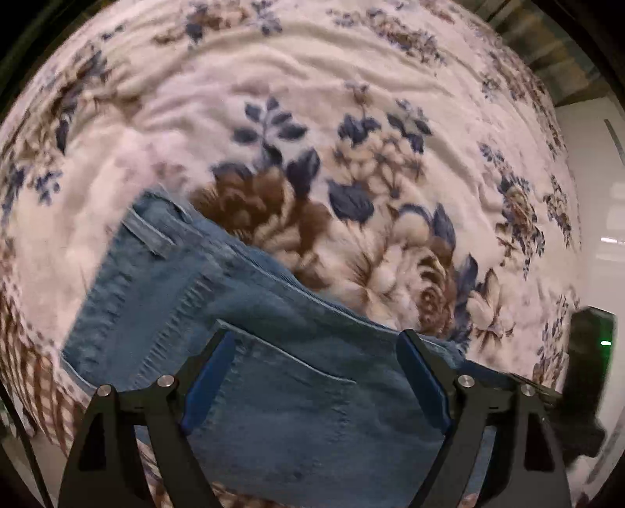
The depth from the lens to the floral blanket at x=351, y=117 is 204 millimetres.
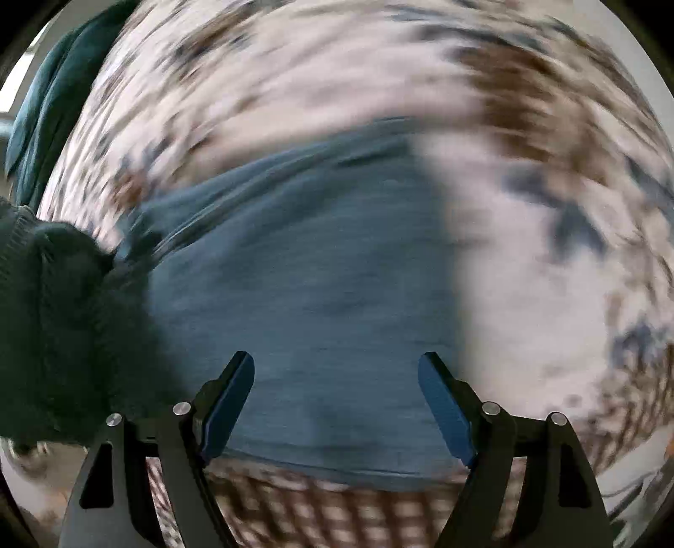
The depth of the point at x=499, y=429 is 57 millimetres.
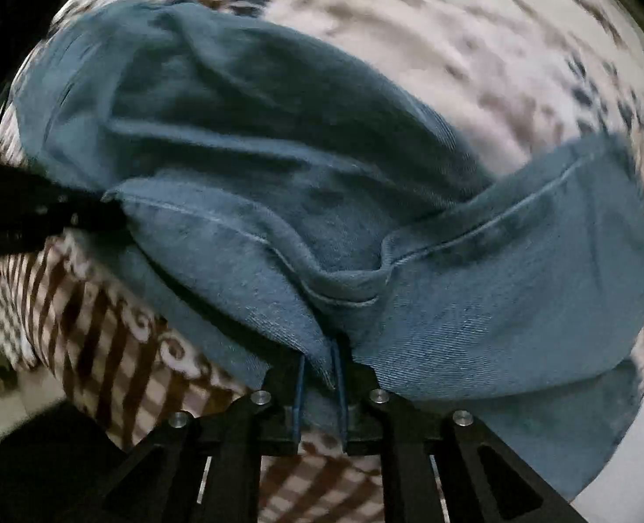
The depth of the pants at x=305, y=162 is 100 millimetres.
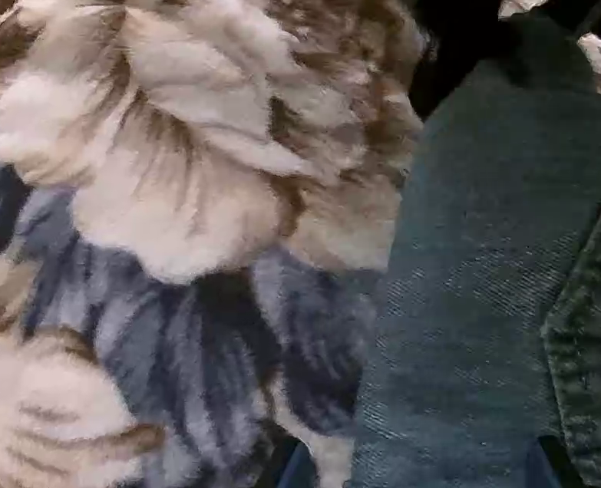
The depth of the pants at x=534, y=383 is 100 millimetres.
